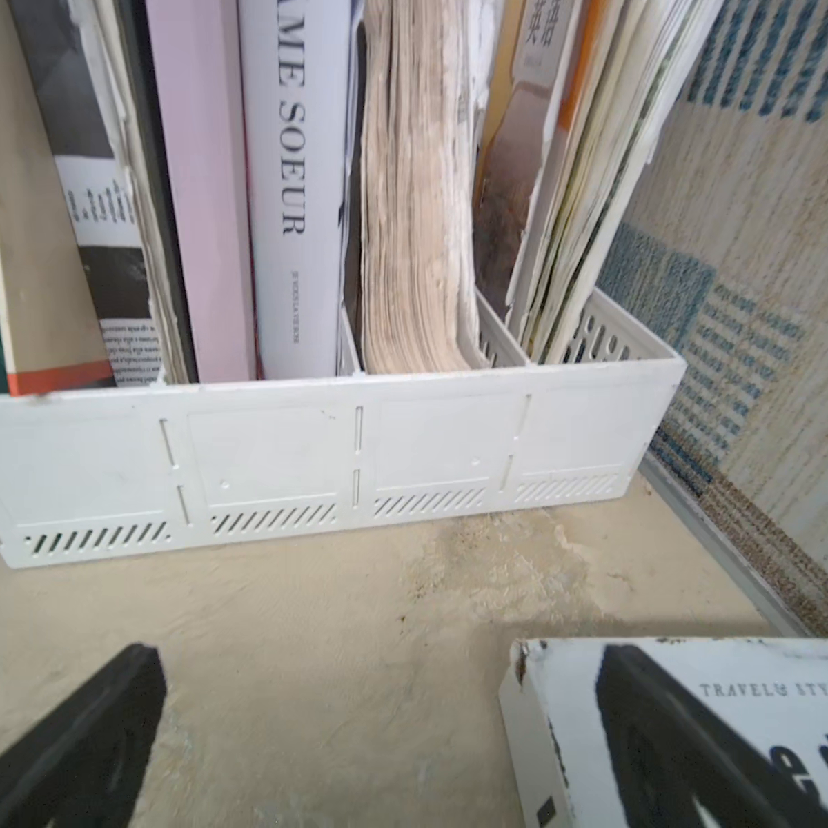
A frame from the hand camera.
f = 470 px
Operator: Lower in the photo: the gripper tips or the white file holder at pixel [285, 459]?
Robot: The gripper tips are lower in the photo.
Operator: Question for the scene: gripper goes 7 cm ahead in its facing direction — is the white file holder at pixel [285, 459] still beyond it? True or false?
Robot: True
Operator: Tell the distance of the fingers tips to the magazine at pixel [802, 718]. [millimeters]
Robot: 155 mm away.
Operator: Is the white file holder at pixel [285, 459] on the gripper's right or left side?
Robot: Should be left.
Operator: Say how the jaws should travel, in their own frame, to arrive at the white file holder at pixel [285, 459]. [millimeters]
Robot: Move 45 mm to the left, 25 mm down and 117 mm forward.
